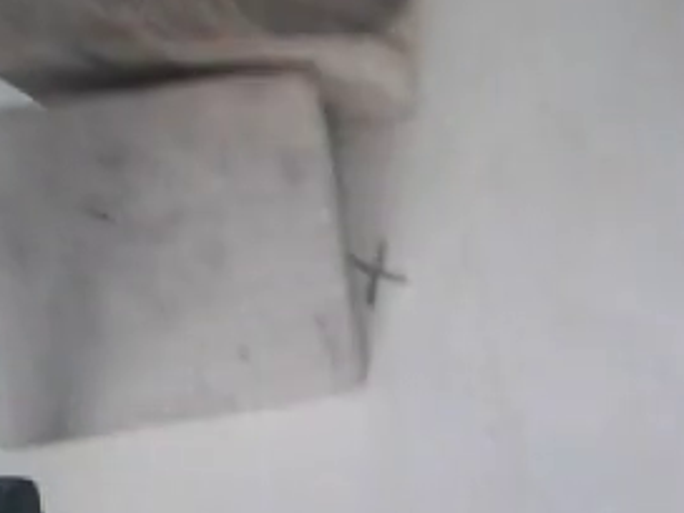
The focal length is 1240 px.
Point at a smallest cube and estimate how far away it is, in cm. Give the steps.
Location: (162, 262)
Opposite edges: (143, 92), (188, 419)
Size in pixels = √((188 − 143)² + (419 − 92)²) = 330 px
Real size ≈ 3.6 cm
Depth = focal length × real size ÷ size in pixels = 1240 × 3.6 ÷ 330 = 13.5 cm
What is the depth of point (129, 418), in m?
0.13
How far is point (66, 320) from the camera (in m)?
0.13
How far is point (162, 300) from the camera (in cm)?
13.4
